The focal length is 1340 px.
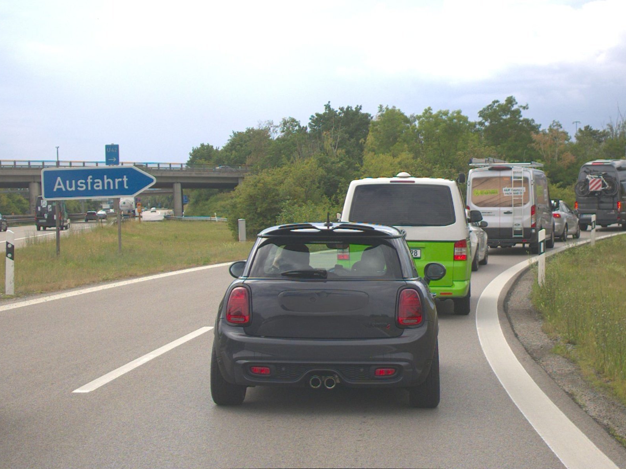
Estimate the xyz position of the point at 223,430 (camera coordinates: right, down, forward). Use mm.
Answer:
(-620, 1351, 9325)

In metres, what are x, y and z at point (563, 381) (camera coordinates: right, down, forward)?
(2.27, 1.32, 12.14)

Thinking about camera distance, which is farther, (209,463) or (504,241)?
(504,241)

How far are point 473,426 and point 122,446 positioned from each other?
2.55 meters

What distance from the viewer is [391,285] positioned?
9691 millimetres

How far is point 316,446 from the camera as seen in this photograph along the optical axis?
8611mm

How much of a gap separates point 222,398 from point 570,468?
125 inches

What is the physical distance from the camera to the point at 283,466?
8.03 metres

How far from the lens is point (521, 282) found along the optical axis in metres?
25.7

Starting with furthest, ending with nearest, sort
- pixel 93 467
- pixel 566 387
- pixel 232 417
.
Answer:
pixel 566 387 > pixel 232 417 > pixel 93 467

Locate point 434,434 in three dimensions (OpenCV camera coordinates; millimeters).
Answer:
(836, 1369, 9207)

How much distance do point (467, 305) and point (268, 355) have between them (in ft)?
30.2

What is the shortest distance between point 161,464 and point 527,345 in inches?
305

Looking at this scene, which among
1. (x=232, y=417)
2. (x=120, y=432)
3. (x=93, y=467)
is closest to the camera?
(x=93, y=467)

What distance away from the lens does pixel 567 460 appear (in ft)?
26.8

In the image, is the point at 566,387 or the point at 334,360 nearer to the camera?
the point at 334,360

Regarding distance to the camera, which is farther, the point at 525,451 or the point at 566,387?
the point at 566,387

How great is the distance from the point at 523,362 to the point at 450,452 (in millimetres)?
4950

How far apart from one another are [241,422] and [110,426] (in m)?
0.94

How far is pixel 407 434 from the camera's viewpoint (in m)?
9.26

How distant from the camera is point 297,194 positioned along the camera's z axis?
239 ft

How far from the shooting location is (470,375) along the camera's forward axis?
40.5ft

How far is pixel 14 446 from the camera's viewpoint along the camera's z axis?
28.2 feet
